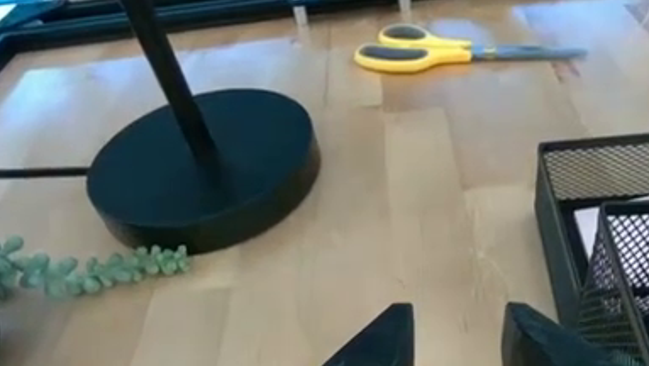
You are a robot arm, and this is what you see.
Operator: How far does the camera sit from the point at [504, 49]? In centimetres, please. Number only.
Robot: 46.7
Operator: How far does the camera sit from the point at [61, 134]? In centimetres, please. Number only.
Robot: 49.5
Operator: How far does the camera sit from the point at [636, 234]? In centimetres, please. Number only.
Robot: 18.5
Operator: How far does the camera sit from the point at [492, 187]? In centimetres, please. Number only.
Robot: 34.4
Operator: How far does the camera sit from the point at [260, 151]? In centimetres, please. Number only.
Robot: 37.5
